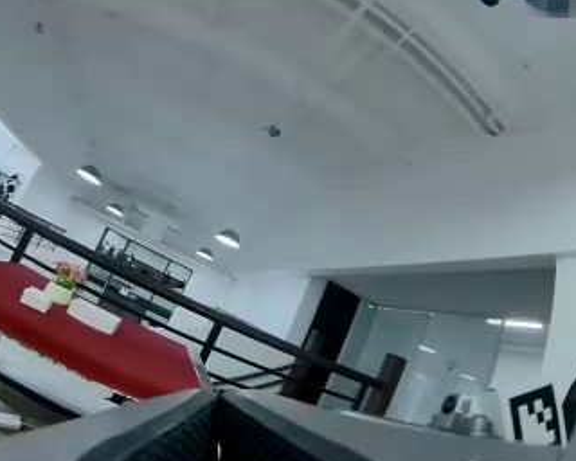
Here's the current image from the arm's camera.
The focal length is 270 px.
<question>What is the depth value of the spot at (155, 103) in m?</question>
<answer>4.01</answer>
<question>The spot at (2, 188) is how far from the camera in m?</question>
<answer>3.92</answer>
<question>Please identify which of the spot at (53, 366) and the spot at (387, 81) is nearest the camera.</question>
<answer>spot at (53, 366)</answer>
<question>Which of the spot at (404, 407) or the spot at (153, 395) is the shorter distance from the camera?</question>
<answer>spot at (153, 395)</answer>
